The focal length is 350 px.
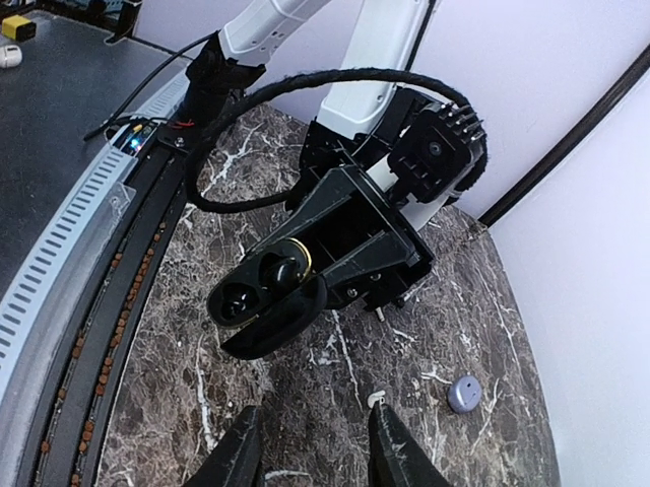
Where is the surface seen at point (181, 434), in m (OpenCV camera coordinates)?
(-0.110, 0.157, 0.242)

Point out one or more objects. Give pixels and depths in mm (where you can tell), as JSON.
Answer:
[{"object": "glossy black clamshell charging case", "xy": [266, 296], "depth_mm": 147}, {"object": "tiny white earbud", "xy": [374, 397], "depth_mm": 359}, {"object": "looping black cable", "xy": [386, 73]}]

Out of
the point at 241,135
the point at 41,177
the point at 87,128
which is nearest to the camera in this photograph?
the point at 41,177

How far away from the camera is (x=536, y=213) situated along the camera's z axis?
2.491ft

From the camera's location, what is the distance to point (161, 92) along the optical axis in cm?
49.8

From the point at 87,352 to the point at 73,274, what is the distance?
76 millimetres

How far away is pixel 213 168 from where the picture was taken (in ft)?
1.495

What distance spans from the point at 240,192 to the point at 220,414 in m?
0.285

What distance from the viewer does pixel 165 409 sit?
0.816 ft

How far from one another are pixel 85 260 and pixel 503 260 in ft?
2.914

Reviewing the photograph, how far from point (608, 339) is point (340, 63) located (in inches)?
29.94

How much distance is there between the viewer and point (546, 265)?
68.6 centimetres

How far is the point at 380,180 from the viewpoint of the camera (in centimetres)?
21.8

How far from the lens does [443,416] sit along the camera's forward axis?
39.2cm

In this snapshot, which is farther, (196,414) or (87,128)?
(87,128)

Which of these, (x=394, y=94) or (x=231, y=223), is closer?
(x=394, y=94)

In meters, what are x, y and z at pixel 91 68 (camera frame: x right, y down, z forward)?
(-0.370, -0.292, 0.444)

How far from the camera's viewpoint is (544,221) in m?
0.730
